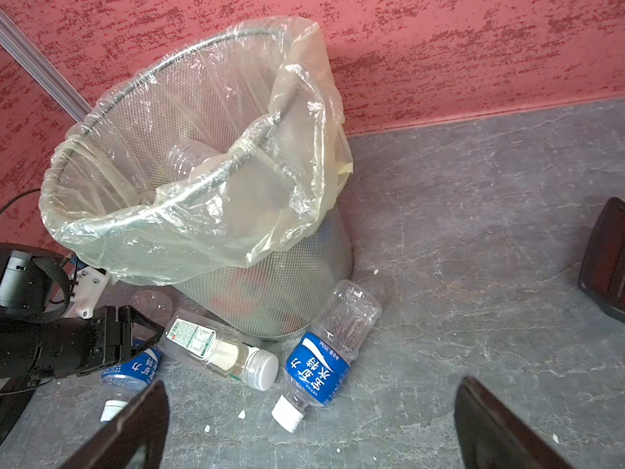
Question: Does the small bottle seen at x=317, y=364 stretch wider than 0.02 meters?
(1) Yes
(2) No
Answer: (1)

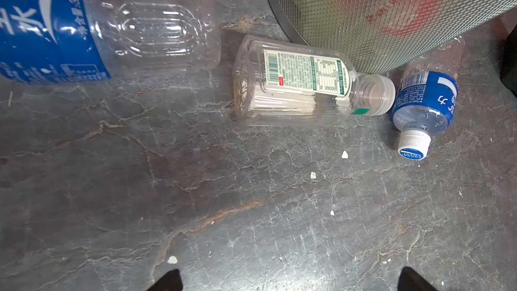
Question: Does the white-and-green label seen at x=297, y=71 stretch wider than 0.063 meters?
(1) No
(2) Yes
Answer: (1)

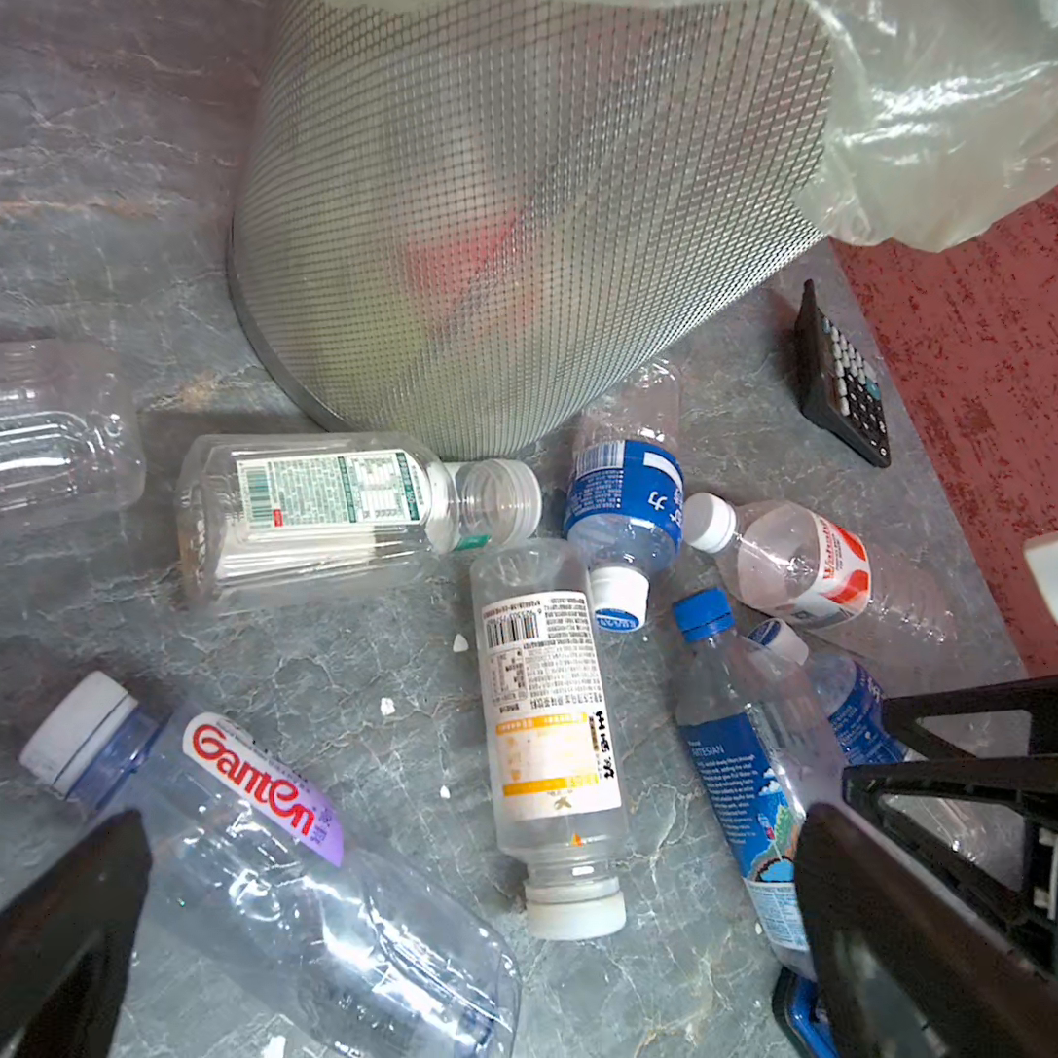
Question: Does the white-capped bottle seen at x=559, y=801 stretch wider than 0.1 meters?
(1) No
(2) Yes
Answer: (1)

